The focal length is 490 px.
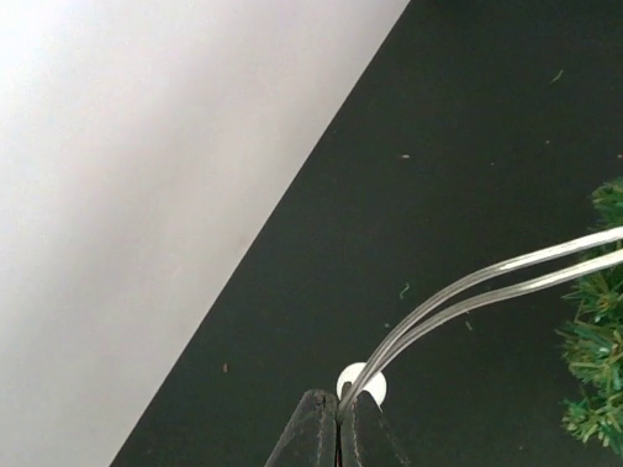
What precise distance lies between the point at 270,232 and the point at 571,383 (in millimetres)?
402

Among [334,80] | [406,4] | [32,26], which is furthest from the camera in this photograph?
[406,4]

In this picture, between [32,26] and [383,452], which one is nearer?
[383,452]

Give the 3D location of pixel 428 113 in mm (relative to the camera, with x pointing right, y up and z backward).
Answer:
(157, 160, -646)

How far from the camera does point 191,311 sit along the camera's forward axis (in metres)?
0.622

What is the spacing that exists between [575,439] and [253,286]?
15.57 inches

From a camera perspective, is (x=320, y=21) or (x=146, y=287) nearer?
(x=146, y=287)

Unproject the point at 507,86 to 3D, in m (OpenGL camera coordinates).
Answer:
(0.252, 0.188, -0.612)

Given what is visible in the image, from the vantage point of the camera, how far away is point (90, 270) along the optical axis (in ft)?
1.640

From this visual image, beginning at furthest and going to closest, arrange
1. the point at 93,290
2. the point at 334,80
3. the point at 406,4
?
the point at 406,4
the point at 334,80
the point at 93,290

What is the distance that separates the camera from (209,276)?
626 mm

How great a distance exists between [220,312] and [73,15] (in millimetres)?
365

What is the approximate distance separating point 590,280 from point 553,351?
0.231 m

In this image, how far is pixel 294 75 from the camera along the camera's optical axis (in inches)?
24.92

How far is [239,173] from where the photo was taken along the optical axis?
0.615 meters

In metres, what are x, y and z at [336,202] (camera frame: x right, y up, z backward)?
(0.033, 0.040, -0.639)

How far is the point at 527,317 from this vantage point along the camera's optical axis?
0.465 m

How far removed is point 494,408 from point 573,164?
0.282 m

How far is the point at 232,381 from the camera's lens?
0.575 meters

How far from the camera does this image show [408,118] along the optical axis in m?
0.656

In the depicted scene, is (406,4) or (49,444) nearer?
(49,444)

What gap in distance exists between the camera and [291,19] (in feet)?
1.970

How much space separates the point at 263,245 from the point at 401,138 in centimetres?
23.3
